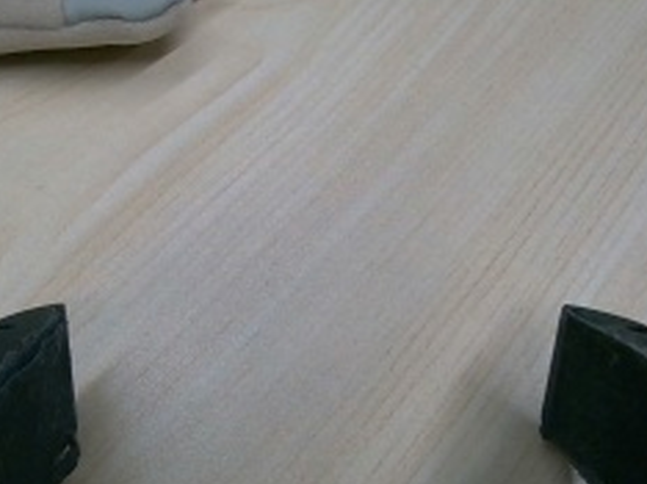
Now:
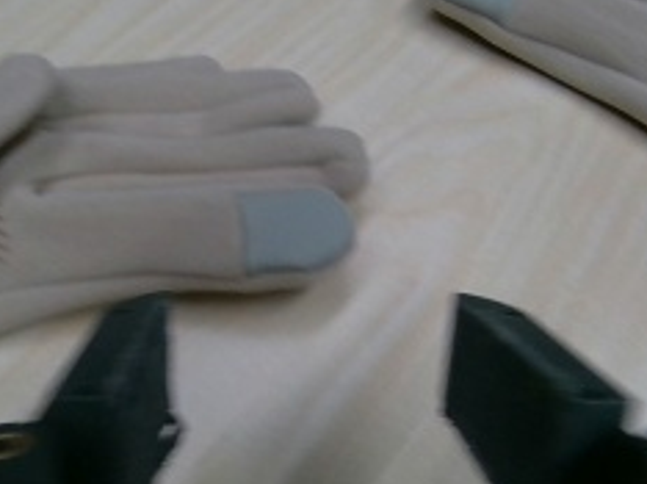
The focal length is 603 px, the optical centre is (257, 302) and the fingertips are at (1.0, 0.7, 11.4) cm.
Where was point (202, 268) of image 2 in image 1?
[20, 16]
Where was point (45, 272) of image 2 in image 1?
out of view
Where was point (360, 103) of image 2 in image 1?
out of view
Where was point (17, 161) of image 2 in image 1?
out of view
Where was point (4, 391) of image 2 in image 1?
out of view
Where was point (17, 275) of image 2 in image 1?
out of view
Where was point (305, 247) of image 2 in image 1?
out of view
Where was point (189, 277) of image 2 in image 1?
[8, 29]
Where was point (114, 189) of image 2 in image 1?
out of view
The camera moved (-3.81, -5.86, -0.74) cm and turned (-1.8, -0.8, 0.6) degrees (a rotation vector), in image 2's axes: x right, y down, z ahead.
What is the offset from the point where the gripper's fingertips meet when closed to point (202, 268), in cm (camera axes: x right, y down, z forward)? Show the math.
In image 1: (20, 16)
Lens distortion: small
With the camera's turn undone = (20, 16) rotated by (1.8, 0.8, -0.6) degrees = (23, -3)
Disparity in y = -3 - 268 = -271 px
Pixels from centre = -3 - 302 = -305 px
Depth = (focal length * move down - pixels from centre * move ahead) / disparity = (603 * (-5.86) - (-305) * (-0.74)) / (-271) = (-3533.58 - 225.7) / (-271) = -3759.28 / (-271) = 13.9 cm
Right of the camera = (x - centre x) * depth / focal length = (202 - 257) * 13.9 / 603 = -1.3 cm
Down from the camera = (y - centre y) * depth / focal length = (268 - 302) * 13.9 / 603 = -0.8 cm
Offset = (right, down, depth) - fingertips = (-1.3, -0.8, 13.9) - (1.0, 0.7, 11.4) = (-2.3, -1.5, 2.5) cm
Would the fingertips close on that exact spot? no
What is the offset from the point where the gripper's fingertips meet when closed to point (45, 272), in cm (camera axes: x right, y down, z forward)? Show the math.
In image 1: out of view, so can't triangulate
Estimated depth ≈ 14.2 cm
Right of the camera = (x - centre x) * depth / focal length = (45 - 257) * 14.2 / 603 = -5.0 cm
Down from the camera = (y - centre y) * depth / focal length = (272 - 302) * 14.2 / 603 = -0.7 cm
Offset = (right, down, depth) - fingertips = (-5.0, -0.7, 14.2) - (1.0, 0.7, 11.4) = (-6.0, -1.4, 2.8) cm
Would the fingertips close on that exact spot? no
